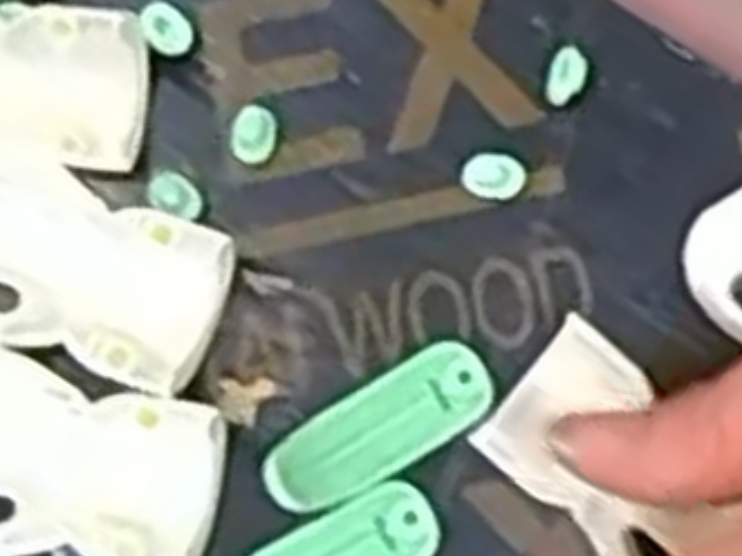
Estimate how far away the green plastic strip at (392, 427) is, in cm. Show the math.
Opposite edges: (270, 497), (485, 364)
Physical size ≈ 4.4 cm
Apparent size = √((485 − 270)² + (497 − 364)²) = 253 px
Focal length ≈ 1730 px
Depth = focal length × physical size ÷ apparent size = 1730 × 4.4 ÷ 253 = 30.1 cm
